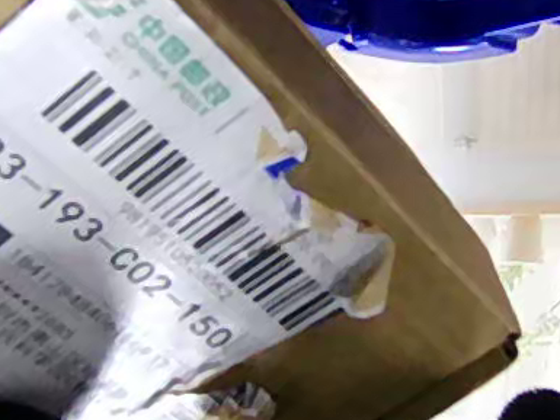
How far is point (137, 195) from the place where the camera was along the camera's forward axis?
117mm

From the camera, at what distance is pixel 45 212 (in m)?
0.118

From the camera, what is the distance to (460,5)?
23.9cm

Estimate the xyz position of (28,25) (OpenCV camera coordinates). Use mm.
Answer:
(-32, -23, 101)

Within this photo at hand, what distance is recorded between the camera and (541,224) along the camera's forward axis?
0.613m

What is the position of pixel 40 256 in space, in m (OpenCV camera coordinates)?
(-0.036, 0.007, 0.122)

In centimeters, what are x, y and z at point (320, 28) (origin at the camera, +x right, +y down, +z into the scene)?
(1.2, -5.2, 22.7)

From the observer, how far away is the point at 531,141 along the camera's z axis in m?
0.637

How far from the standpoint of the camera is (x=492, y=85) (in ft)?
2.197

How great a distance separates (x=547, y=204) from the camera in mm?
614

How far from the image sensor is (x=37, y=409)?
14.0cm

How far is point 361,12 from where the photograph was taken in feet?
0.770
